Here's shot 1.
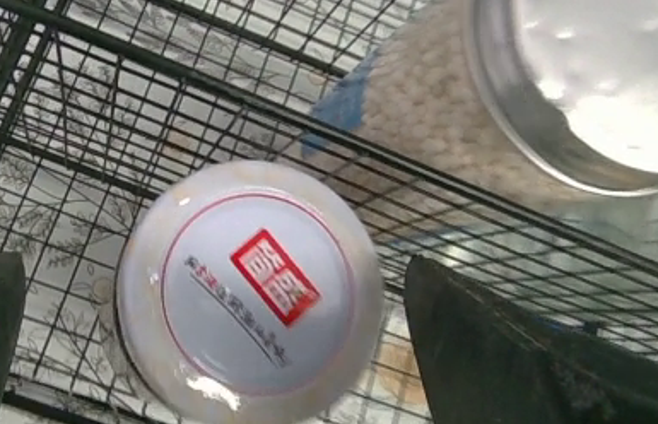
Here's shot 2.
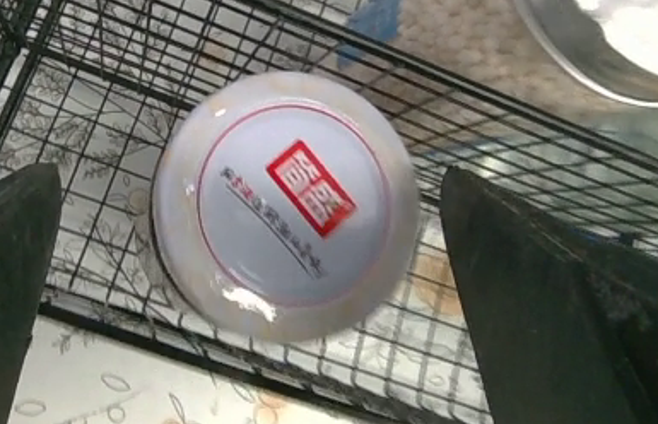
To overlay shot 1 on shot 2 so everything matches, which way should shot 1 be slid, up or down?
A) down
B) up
B) up
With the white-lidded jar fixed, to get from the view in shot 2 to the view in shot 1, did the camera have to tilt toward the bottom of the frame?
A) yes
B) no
B) no
